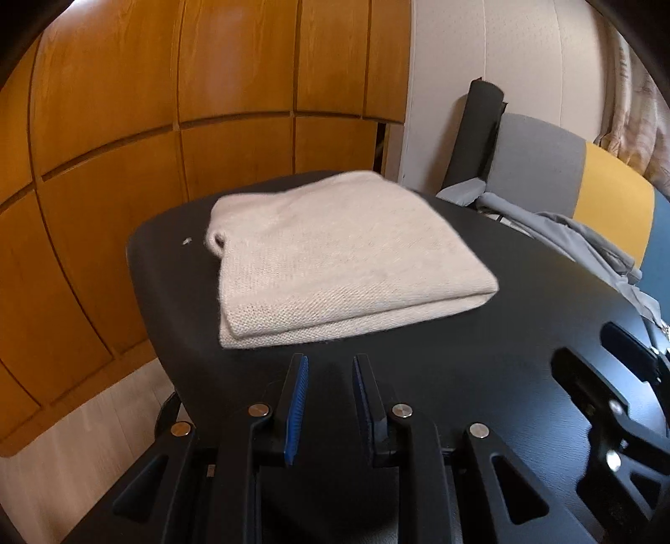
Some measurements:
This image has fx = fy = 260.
Which is at a greater distance from the camera, point (202,384) or point (491,306)?
point (491,306)
Which is at a greater distance from the camera, point (201,282) or point (382,283)?
point (201,282)
Which is at a greater distance from the camera, point (426,317) or point (202,355)?
point (426,317)
